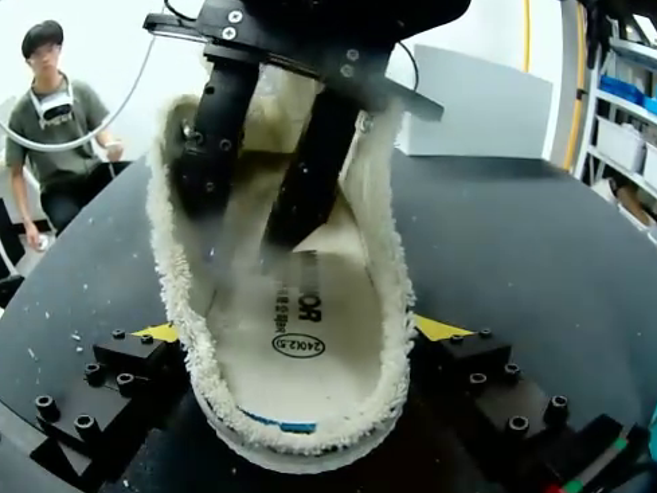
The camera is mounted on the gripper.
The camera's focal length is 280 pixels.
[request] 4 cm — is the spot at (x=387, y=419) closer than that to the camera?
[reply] No.
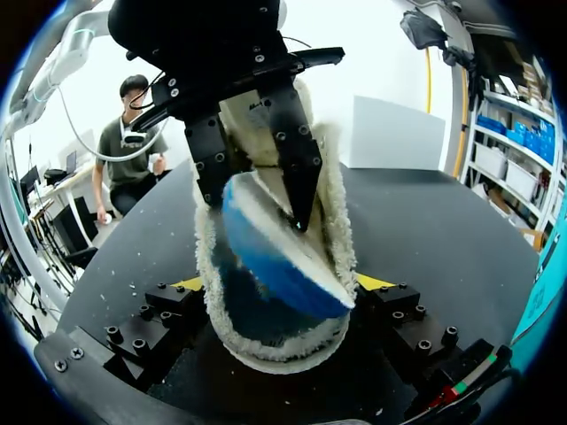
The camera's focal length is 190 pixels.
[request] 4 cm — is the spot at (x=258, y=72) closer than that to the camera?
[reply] No.
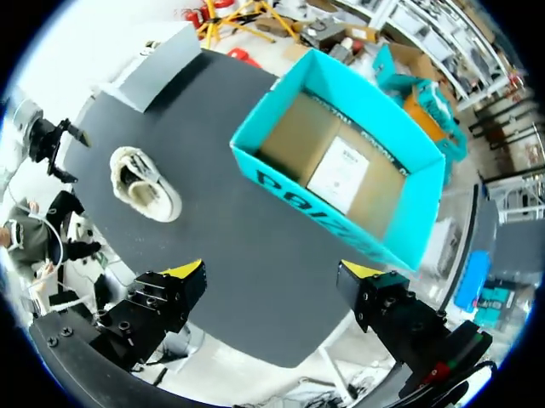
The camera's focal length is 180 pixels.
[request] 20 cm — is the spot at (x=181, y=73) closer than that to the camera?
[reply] No.
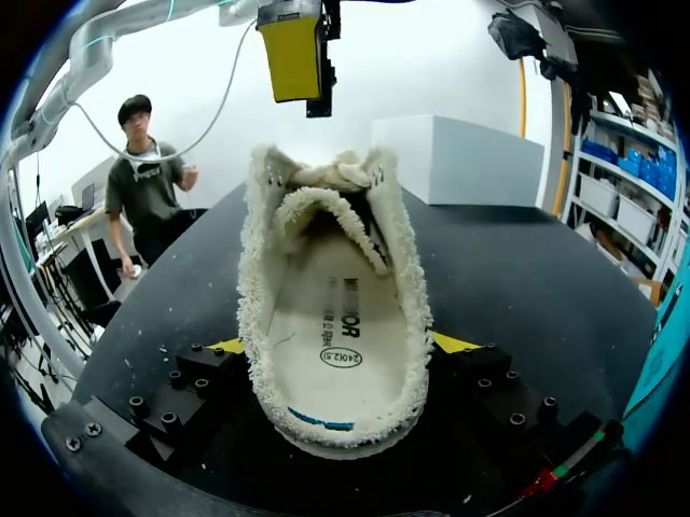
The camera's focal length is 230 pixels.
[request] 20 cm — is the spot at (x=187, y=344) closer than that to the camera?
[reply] Yes.
